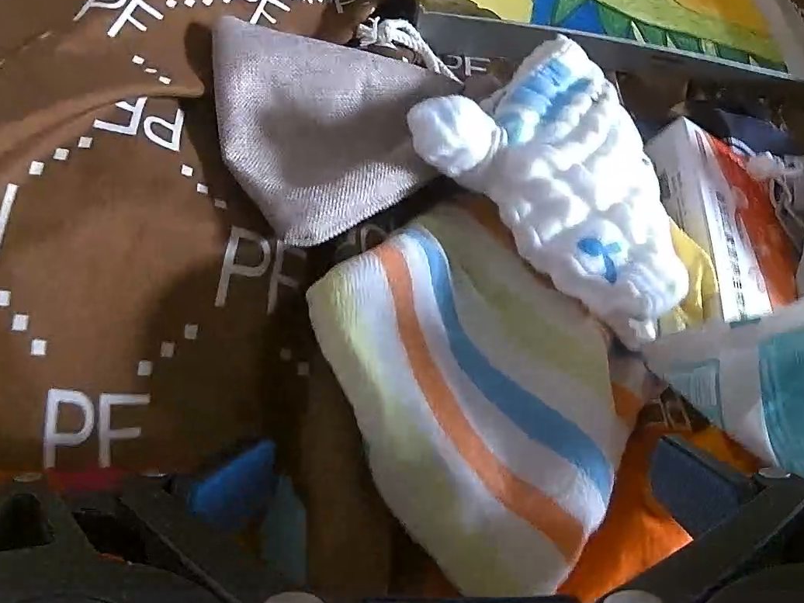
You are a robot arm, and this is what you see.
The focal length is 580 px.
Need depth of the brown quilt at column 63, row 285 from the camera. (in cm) 13.8
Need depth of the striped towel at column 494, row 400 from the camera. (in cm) 18.2
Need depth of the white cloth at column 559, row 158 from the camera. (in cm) 19.8
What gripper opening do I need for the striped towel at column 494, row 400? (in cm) 10.7
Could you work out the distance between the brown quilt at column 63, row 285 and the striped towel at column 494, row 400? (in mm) 137
